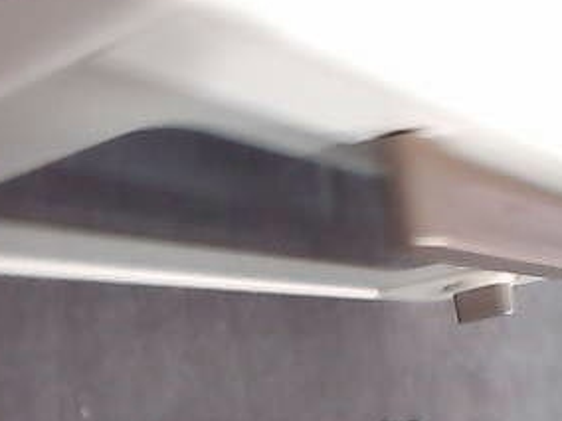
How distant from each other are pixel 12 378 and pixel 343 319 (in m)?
0.20

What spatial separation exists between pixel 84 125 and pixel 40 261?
14.3 cm

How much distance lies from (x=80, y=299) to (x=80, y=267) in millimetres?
30

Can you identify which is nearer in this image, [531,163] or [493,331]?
[531,163]

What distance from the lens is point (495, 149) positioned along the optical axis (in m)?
0.22

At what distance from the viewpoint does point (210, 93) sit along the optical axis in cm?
16.9

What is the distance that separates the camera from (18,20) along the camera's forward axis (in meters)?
0.15

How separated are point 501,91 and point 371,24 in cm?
5.4

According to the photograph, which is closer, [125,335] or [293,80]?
[293,80]

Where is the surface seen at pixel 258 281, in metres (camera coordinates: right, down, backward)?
(-0.010, 0.032, -0.402)

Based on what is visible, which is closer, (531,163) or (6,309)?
(531,163)

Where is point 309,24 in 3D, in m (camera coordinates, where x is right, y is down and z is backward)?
(0.005, -0.031, -0.153)

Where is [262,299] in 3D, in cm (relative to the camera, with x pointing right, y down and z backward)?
(-0.9, 4.3, -43.8)

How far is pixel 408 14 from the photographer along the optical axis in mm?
179

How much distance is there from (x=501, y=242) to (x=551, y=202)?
40mm

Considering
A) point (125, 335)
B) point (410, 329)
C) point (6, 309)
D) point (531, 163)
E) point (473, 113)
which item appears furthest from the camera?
point (410, 329)

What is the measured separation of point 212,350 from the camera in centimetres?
40.7

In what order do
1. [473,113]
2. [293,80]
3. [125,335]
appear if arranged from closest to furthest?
1. [293,80]
2. [473,113]
3. [125,335]

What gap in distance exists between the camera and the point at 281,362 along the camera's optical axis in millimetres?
439

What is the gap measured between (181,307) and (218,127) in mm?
220

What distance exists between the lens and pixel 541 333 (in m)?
0.68

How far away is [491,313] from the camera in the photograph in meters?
0.44

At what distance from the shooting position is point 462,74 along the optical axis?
0.635 feet
